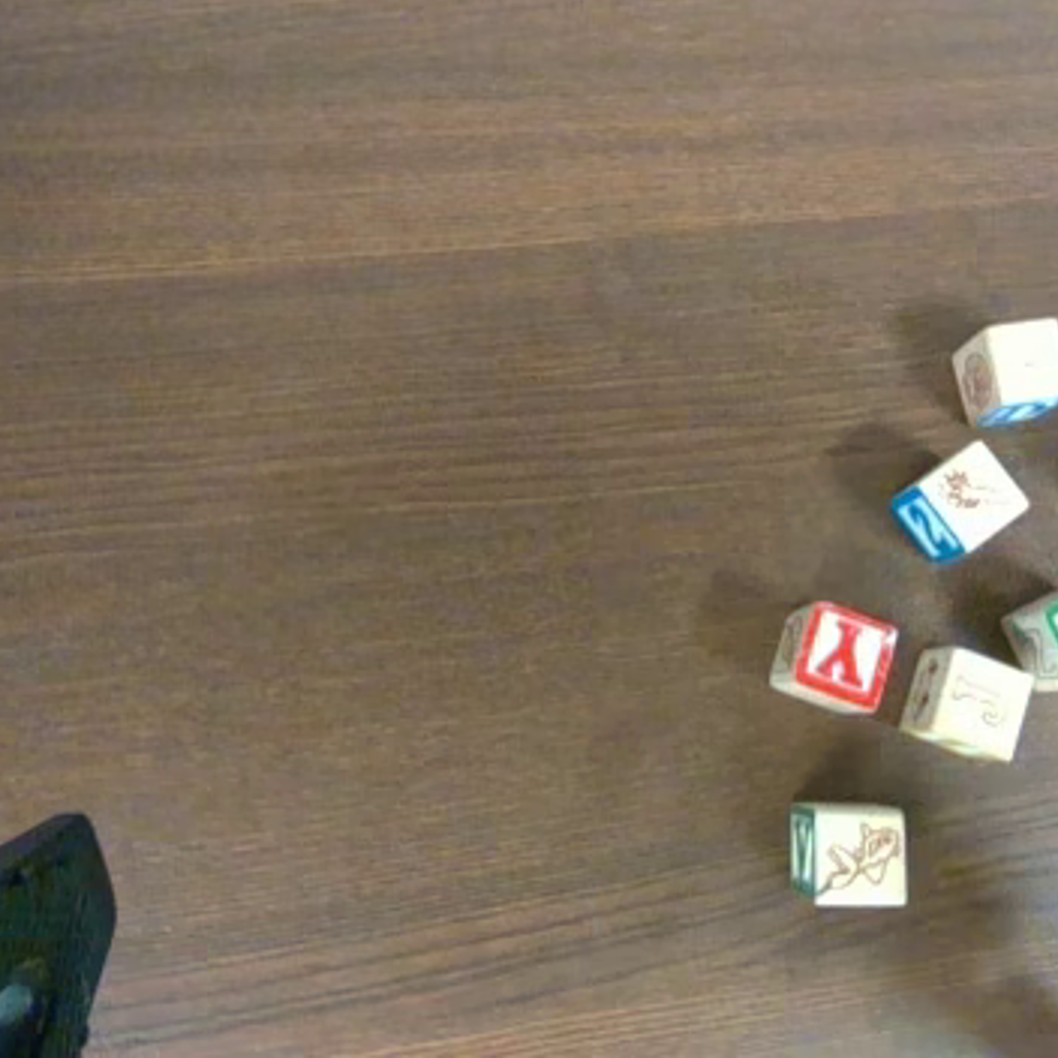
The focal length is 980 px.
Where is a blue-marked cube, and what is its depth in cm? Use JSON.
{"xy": [963, 503], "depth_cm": 34.7}
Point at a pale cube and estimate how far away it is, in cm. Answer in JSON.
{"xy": [849, 834], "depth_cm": 31.9}
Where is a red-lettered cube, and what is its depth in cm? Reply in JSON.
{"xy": [837, 641], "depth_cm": 33.1}
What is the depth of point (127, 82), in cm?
39.1
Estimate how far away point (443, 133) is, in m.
0.397
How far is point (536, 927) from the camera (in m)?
0.334
